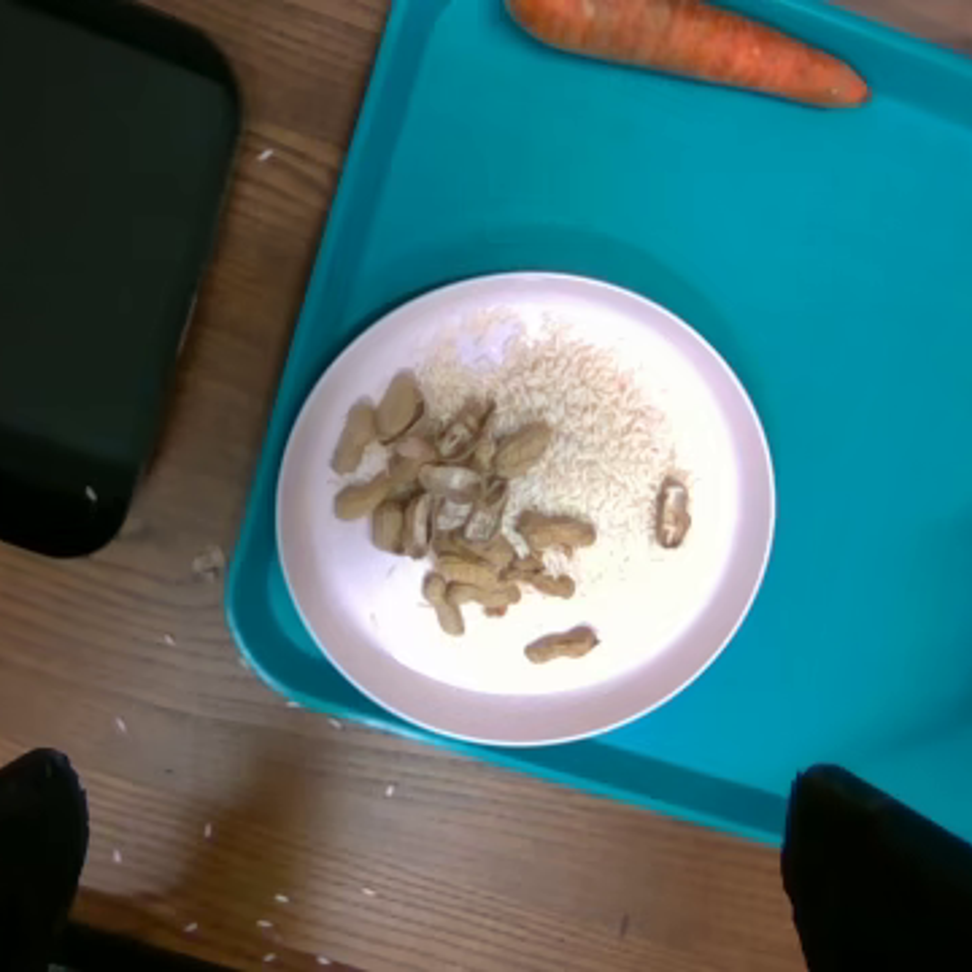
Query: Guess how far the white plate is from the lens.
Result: The camera is 14.3 inches from the white plate.
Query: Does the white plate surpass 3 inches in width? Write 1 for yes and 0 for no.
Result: 1
